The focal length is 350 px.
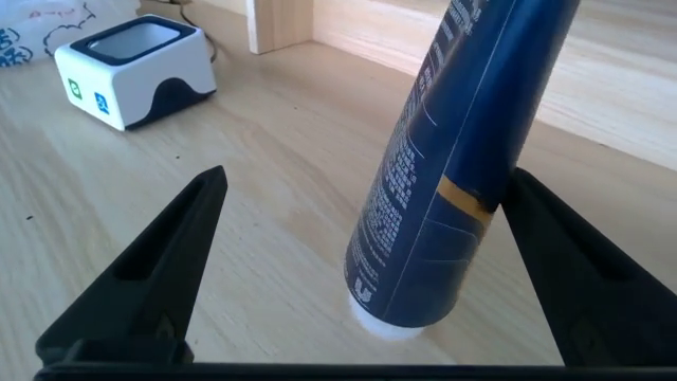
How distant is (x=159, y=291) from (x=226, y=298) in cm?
13.0

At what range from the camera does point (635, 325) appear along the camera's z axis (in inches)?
2.62

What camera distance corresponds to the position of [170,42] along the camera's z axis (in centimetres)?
31.8

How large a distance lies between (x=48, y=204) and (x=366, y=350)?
0.243 meters

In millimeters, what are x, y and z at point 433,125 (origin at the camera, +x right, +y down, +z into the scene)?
(28, -20, 102)

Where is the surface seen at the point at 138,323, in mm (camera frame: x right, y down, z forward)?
(-39, 25, 67)

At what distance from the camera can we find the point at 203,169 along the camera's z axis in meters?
0.281

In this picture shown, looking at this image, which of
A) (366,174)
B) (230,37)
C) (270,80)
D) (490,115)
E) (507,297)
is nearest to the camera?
(490,115)

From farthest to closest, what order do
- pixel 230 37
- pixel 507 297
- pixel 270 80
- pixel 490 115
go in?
1. pixel 230 37
2. pixel 270 80
3. pixel 507 297
4. pixel 490 115

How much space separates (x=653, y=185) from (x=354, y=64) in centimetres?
33.5

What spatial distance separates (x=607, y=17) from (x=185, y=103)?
384 millimetres

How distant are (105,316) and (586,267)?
10.2 cm

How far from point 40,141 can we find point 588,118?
1.636 feet

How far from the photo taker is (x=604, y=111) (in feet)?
1.026

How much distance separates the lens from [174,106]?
0.342 meters

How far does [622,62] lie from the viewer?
11.30 inches

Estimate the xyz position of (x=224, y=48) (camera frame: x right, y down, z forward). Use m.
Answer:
(-0.159, -0.206, 0.493)

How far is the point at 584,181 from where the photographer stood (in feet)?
0.930

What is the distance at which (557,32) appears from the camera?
0.081 m

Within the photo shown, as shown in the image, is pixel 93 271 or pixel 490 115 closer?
pixel 490 115

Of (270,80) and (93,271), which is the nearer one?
(93,271)

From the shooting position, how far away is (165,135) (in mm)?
318

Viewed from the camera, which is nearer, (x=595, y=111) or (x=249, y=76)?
(x=595, y=111)
